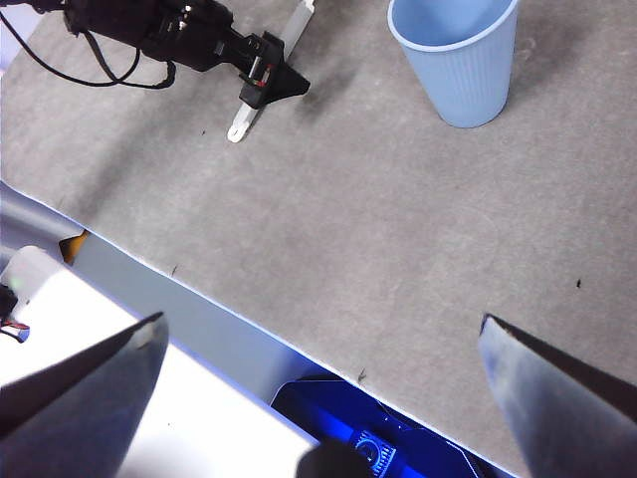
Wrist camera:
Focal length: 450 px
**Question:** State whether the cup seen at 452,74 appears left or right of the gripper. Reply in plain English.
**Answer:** Relative to the end effector, the cup seen at 452,74 falls on the right.

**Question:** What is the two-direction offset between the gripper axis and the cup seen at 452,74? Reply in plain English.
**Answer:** In the gripper's frame, pointing the fingers straight at the cup seen at 452,74 calls for a shift of 3.3 inches to the right and 2.6 inches up.

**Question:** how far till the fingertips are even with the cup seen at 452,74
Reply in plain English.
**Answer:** The along-axis distance from the fingertips to the cup seen at 452,74 works out to 7.9 inches.

